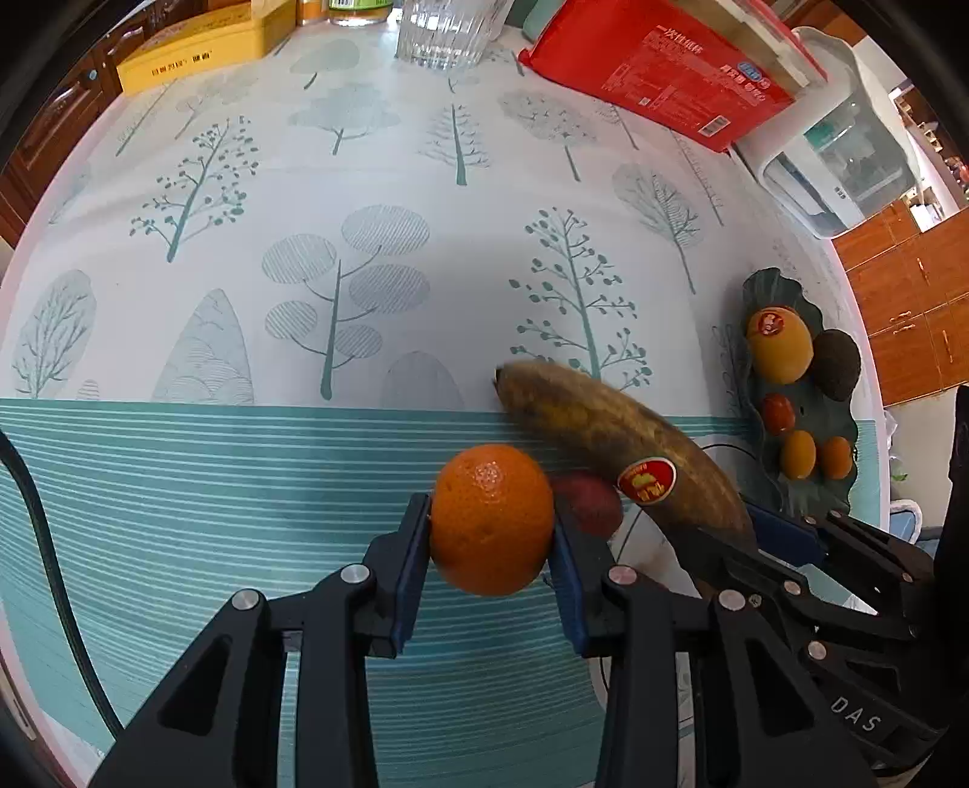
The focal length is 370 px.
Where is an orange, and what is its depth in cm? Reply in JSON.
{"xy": [490, 516], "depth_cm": 9.5}
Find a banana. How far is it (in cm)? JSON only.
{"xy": [594, 424], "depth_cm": 13.6}
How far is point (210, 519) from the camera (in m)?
0.120
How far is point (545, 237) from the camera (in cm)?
19.4
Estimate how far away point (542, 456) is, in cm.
16.6
